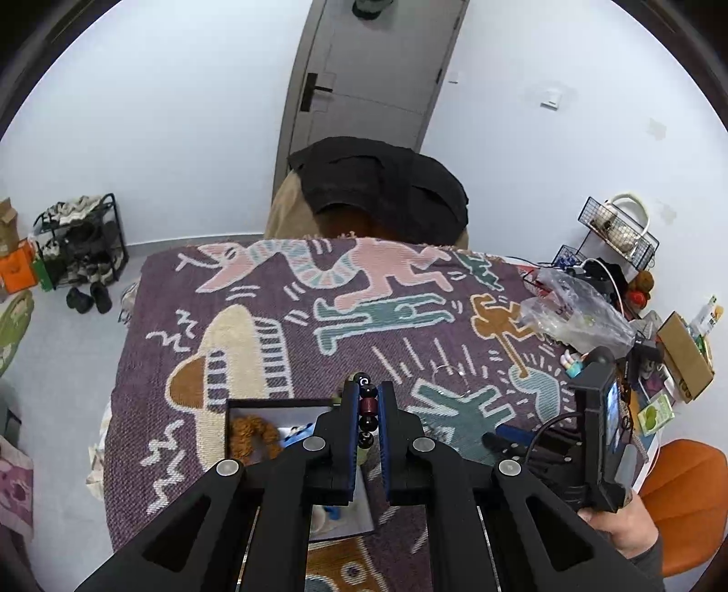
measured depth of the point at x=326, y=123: 1.274 m.
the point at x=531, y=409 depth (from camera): 0.331 m.
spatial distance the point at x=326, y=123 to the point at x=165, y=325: 1.465 m.
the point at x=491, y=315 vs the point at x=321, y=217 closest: The point at x=491, y=315.
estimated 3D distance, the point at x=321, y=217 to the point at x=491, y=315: 0.404 m.
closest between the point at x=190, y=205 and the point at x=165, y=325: The point at x=165, y=325.
